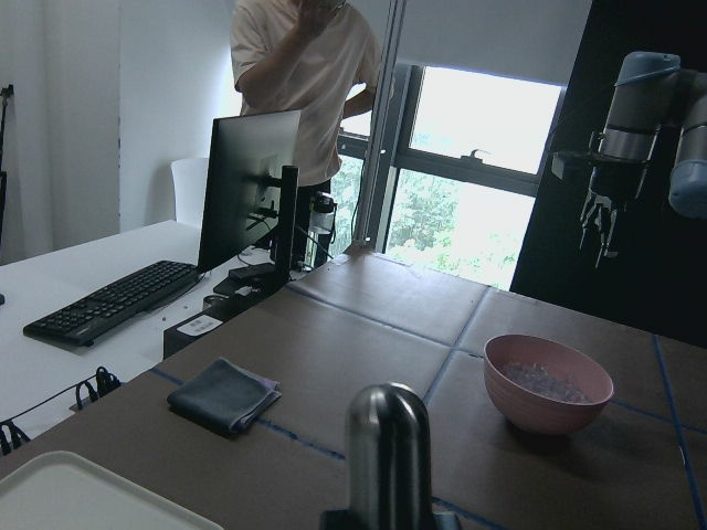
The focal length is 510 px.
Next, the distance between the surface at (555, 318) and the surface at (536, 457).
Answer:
Just about 0.56 metres.
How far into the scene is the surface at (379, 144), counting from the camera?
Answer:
The camera is 1.39 metres from the surface at (379, 144).
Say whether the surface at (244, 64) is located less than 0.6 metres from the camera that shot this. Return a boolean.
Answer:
false
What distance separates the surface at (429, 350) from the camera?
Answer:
About 1.00 metres.
